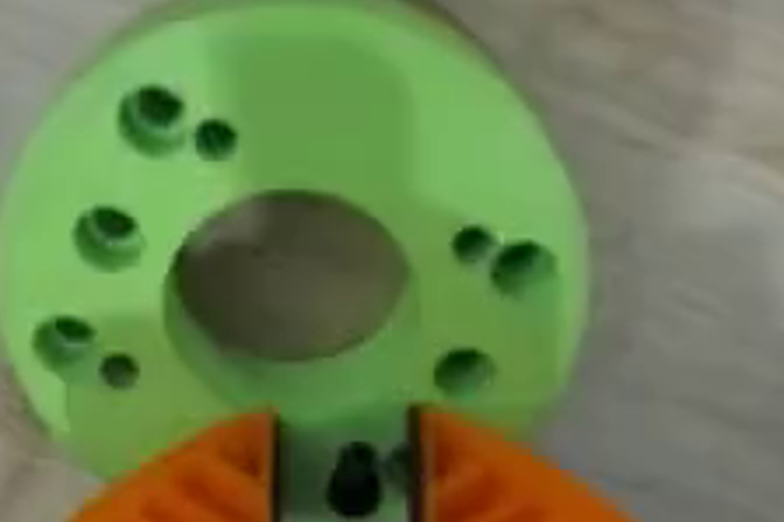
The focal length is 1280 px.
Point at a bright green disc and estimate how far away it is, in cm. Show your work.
Pixel: (281, 85)
Edge pixels: (13, 184), (587, 309)
Size in pixels = sqrt((587 - 13)^2 + (309 - 184)^2) = 587 px
Actual size: about 8.5 cm
Distance = focal length * actual size / size in pixels = 1280 * 8.5 / 587 = 18.5 cm
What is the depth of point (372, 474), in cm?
19.5
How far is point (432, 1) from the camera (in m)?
0.188
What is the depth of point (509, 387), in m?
0.198
